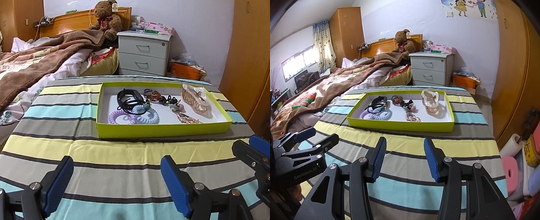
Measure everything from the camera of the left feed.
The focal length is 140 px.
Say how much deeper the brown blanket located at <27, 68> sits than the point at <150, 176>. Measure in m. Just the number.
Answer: 0.504
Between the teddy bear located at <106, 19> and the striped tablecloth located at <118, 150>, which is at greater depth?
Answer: teddy bear
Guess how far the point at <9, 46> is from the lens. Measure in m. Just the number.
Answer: 1.359
